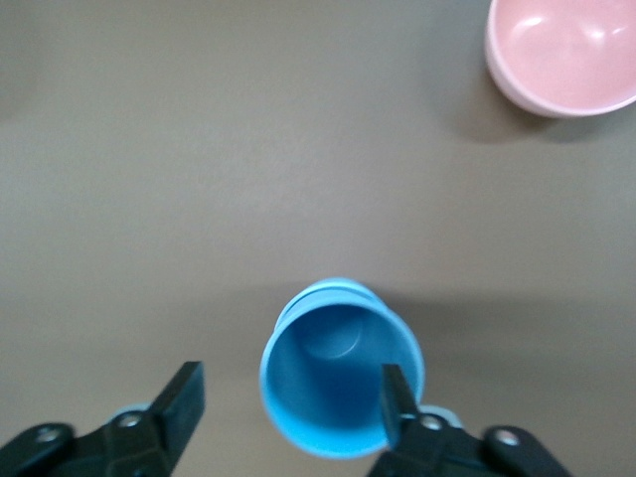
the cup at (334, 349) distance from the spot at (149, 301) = 18 cm
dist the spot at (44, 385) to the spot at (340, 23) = 43 cm
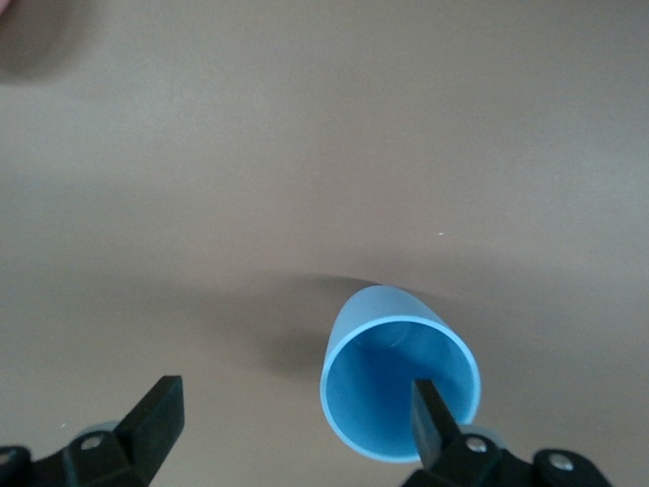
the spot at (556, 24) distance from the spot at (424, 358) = 24 cm
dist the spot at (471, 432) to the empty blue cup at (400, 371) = 16 cm
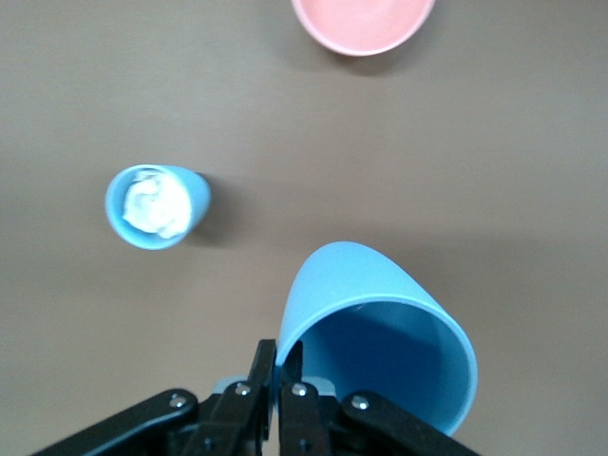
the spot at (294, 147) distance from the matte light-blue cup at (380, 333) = 26 cm
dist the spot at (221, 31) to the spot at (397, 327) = 36 cm
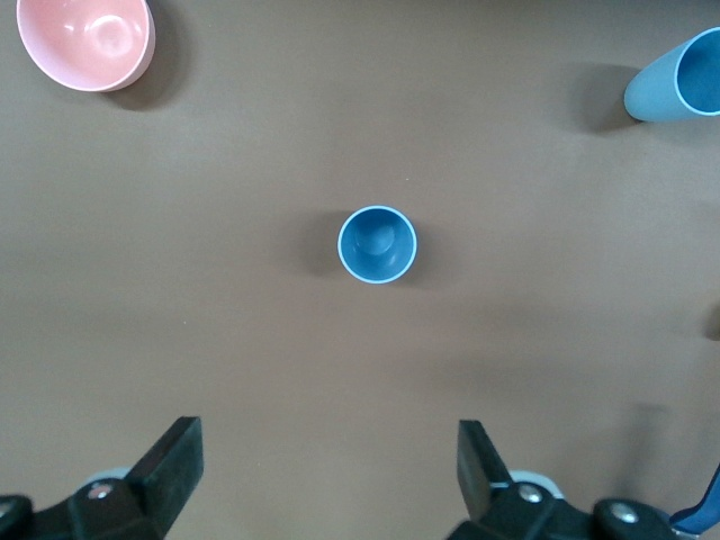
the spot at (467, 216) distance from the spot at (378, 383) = 24 cm
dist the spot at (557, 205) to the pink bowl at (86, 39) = 59 cm
